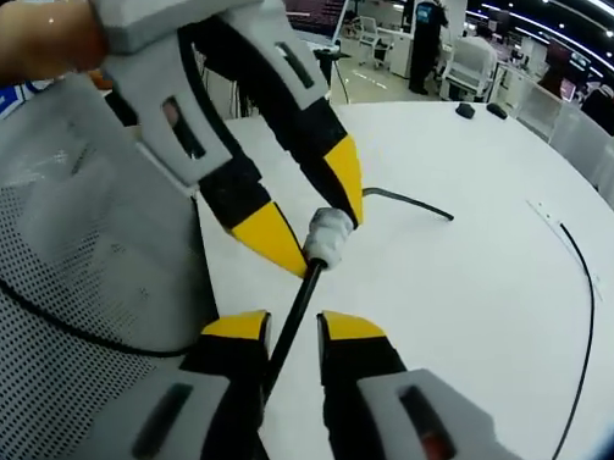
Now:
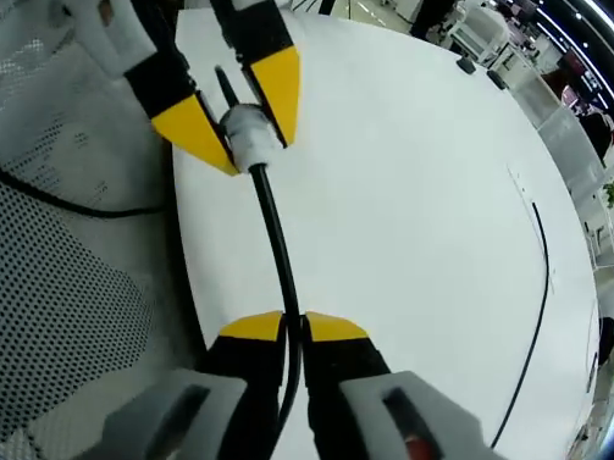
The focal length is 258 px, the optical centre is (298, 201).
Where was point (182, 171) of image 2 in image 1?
[224, 290]
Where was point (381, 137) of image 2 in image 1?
[400, 219]
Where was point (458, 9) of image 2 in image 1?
[444, 48]
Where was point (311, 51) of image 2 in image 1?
hidden
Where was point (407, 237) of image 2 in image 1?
[439, 308]
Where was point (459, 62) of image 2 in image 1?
[458, 110]
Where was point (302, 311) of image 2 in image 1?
hidden
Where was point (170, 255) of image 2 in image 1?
hidden
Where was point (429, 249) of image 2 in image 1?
[463, 312]
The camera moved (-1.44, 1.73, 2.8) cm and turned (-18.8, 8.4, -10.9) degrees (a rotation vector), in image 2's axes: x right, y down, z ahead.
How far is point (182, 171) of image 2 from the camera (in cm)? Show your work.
Same point in image 1: (224, 290)
Lens distortion: too large to triangulate
Depth ≈ 21.1 cm
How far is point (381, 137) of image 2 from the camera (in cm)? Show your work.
Same point in image 1: (400, 219)
Lens distortion: small
With the camera's turn undone = (400, 219) rotated by (18.8, -8.4, 10.9) degrees = (363, 150)
Parallax in x = 363 - 381 = -18 px
Pixels from centre = 363 - 298 = 65 px
Depth = (focal length · move right - pixels from centre · move ahead) / parallax = (258 · (-1.44) - 65 · 2.8) / (-18) = (-371.52 - 182) / (-18) = -553.52 / (-18) = 30.8 cm
